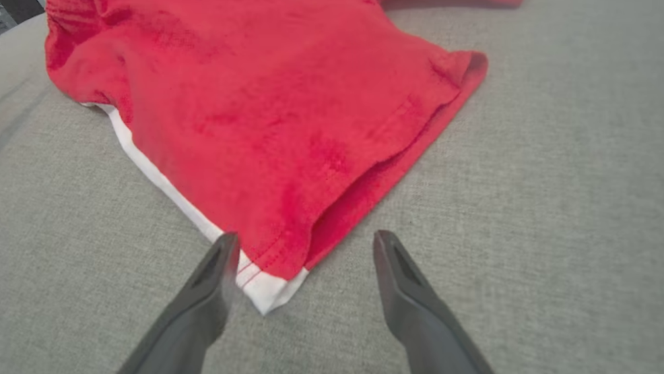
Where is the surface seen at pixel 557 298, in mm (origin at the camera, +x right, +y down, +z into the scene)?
(70, 35, 105)

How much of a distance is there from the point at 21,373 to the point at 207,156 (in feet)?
0.397

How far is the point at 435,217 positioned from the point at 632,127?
0.088 metres

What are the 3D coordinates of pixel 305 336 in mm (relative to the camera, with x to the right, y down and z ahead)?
(-9, 51, 109)

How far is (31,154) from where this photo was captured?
19.4 centimetres

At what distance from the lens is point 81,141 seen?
0.626 feet

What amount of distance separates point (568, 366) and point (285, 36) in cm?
19.2

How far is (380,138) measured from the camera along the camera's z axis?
14.6cm

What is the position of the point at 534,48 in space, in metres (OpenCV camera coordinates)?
(0.102, -0.069, 0.180)

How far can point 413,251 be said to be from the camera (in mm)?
120

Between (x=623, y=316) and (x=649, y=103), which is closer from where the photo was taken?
(x=623, y=316)

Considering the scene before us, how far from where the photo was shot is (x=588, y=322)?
10.0 centimetres

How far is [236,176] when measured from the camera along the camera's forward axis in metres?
0.146

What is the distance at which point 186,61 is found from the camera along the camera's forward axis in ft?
0.665

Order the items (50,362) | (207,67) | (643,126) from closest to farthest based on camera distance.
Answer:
(50,362) → (643,126) → (207,67)

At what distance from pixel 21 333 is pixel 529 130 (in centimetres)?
23.5

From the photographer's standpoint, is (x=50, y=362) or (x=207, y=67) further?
(x=207, y=67)

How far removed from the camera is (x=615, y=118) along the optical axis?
0.143m

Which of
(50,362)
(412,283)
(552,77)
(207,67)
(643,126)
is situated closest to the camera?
(412,283)

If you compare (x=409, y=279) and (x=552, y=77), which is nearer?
(x=409, y=279)

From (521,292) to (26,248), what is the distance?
0.724 feet

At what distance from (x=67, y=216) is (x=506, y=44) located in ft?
0.804

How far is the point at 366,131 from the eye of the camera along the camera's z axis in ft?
0.496
